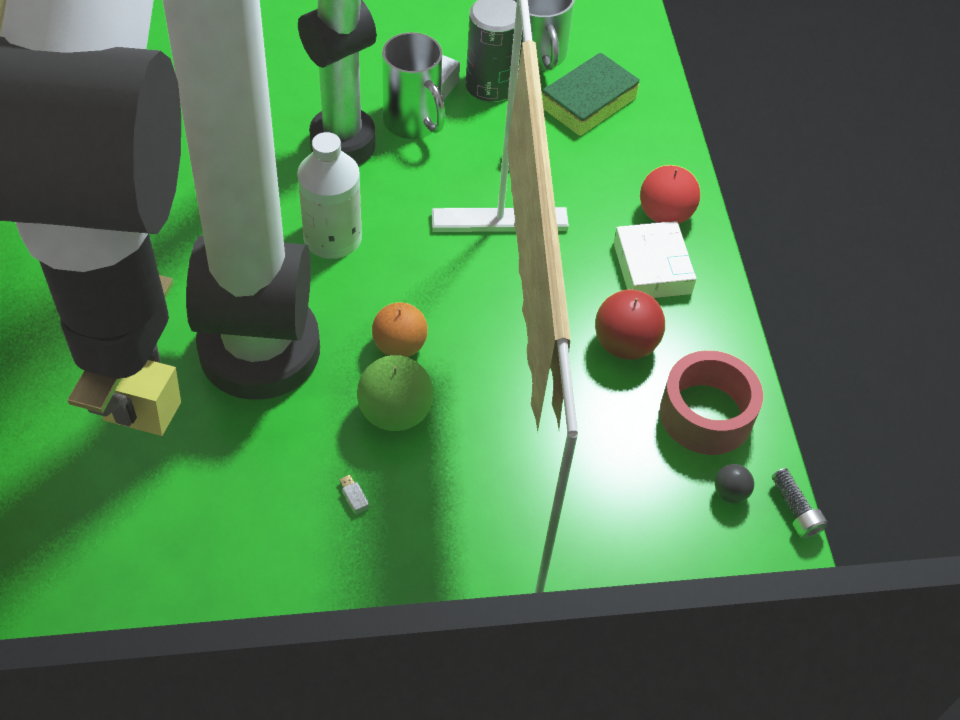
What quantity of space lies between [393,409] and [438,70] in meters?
0.460

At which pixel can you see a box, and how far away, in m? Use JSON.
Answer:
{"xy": [654, 259], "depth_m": 1.436}

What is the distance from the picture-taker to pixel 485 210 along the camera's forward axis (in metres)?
1.488

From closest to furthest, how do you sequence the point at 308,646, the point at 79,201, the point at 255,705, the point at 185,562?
the point at 79,201 < the point at 308,646 < the point at 255,705 < the point at 185,562

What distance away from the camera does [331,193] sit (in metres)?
1.362

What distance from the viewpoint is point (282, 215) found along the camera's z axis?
1.483 metres

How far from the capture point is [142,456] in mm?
1286

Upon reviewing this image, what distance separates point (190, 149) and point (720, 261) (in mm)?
657

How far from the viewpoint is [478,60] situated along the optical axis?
5.111ft

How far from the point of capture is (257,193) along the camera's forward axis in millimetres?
1131

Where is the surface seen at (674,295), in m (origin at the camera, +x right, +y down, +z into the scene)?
(0.223, -0.074, 1.442)

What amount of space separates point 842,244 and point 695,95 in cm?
45.1

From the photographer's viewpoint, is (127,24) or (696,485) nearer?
(127,24)

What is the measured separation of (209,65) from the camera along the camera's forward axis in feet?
3.305

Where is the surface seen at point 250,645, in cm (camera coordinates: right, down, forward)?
(-14.3, 17.8, 78.6)

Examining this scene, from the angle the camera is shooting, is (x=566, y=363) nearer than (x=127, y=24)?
No

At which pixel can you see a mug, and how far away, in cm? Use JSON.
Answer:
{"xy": [412, 90], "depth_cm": 150.1}

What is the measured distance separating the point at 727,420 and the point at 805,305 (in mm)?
1021

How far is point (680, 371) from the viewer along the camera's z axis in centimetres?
132.3
